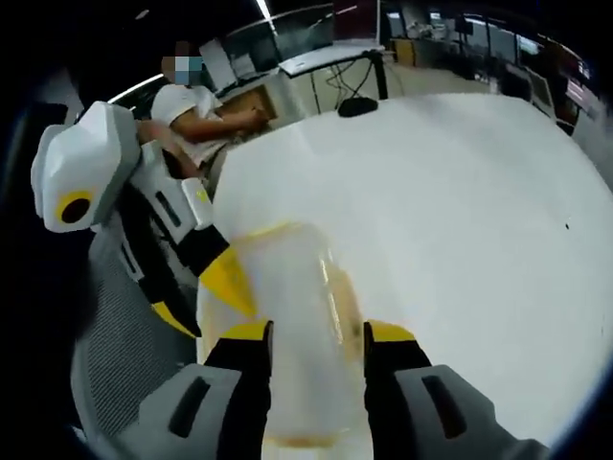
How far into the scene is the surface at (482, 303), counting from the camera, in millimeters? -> 143 millimeters
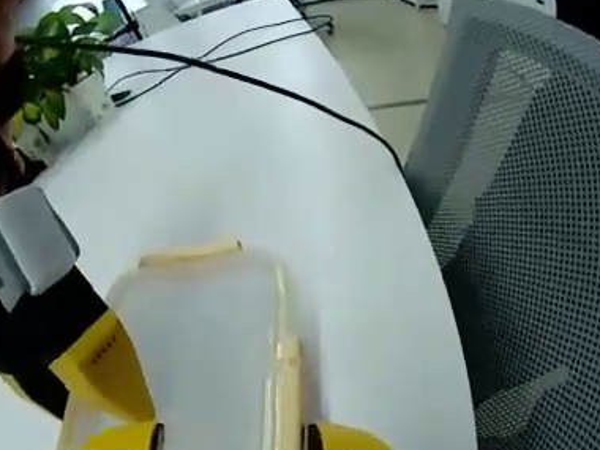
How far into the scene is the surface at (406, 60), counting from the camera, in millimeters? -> 2453 millimeters
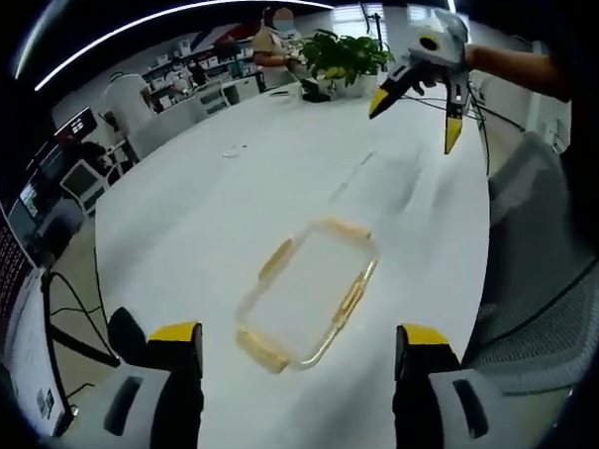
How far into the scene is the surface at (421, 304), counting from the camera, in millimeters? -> 195 millimeters
